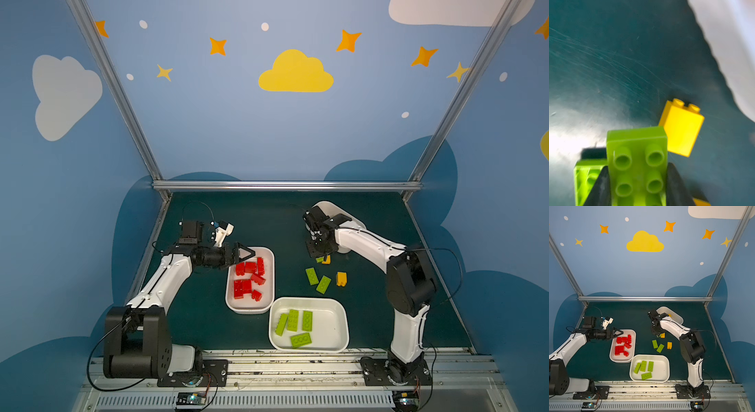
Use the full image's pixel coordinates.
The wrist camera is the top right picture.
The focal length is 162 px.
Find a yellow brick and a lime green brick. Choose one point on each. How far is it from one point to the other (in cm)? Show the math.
Yellow brick: at (681, 133), depth: about 14.7 cm
Lime green brick: at (637, 145), depth: about 8.1 cm
Offset in the image plane: about 4.4 cm
Depth offset = 14.7 - 8.1 = 6.6 cm
Total distance = sqrt(offset in the image plane^2 + depth offset^2) = sqrt(4.4^2 + 6.6^2) = 7.9 cm
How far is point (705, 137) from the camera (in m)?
0.165
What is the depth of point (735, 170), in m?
0.175
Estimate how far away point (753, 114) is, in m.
0.139
